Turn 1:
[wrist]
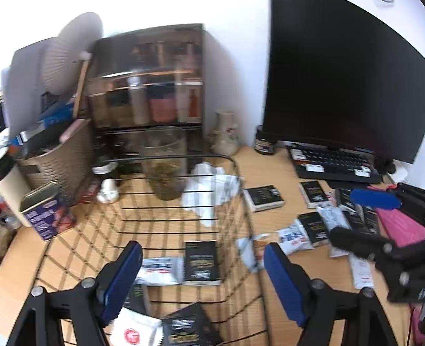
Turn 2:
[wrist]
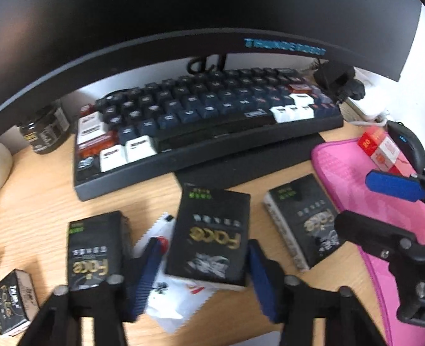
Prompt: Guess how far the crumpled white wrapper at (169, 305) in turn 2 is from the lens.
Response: About 9.8 centimeters.

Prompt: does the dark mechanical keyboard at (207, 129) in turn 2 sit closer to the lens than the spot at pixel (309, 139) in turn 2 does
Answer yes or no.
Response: Yes.

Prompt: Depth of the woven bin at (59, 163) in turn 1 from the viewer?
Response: About 27.2 centimeters.

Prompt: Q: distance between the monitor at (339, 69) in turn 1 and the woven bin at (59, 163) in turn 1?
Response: About 54.1 centimeters.

